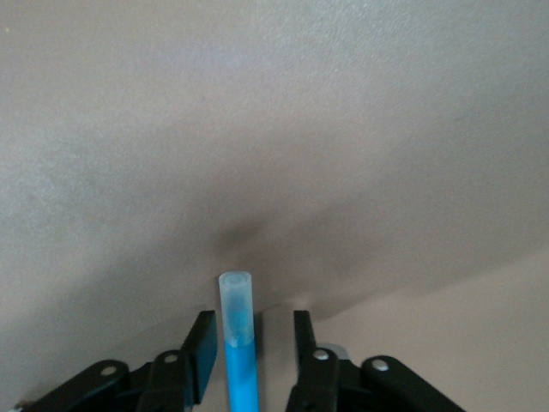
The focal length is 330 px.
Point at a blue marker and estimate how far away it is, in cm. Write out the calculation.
Pixel: (235, 283)
Opposite edges: (225, 343), (254, 341)
Size in the image = sqrt((254 - 225)^2 + (343 - 341)^2) = 29 px
True size: about 1.4 cm
Distance from the camera = focal length * true size / size in the image = 330 * 1.4 / 29 = 15.9 cm
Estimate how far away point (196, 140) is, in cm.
14.3
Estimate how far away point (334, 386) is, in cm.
9.3
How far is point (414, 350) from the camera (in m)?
0.182
